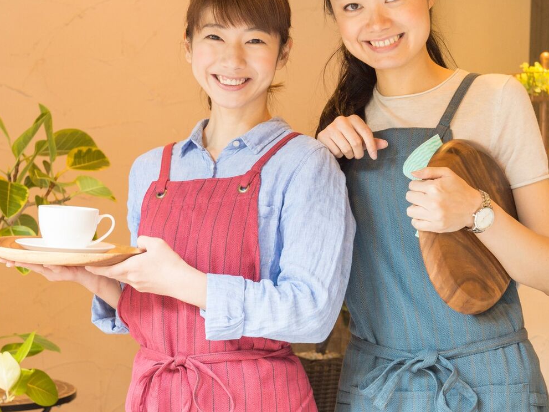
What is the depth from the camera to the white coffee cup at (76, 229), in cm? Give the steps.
Edges: (38, 224), (114, 227)
True size across the view ≈ 10.3 cm
Apparent size = √((114 − 38)² + (227 − 224)²) = 76 px
Focal length ≈ 910 px
Depth = focal length × true size ÷ apparent size = 910 × 10.3 ÷ 76 = 123.3 cm
